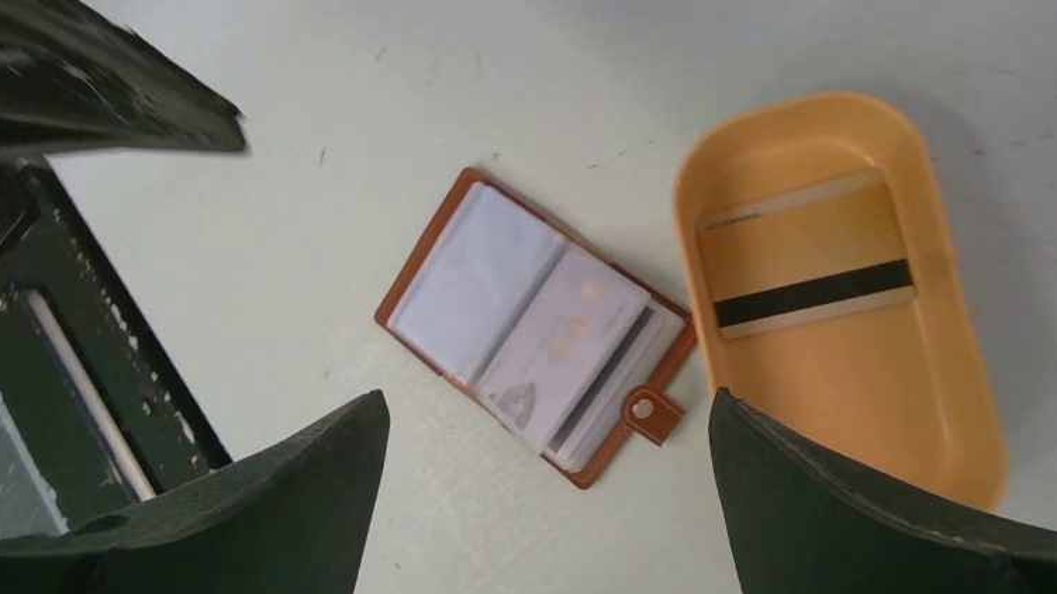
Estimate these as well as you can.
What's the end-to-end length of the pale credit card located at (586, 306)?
3.6 inches
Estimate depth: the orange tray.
11.2 inches
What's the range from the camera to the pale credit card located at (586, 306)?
11.6 inches
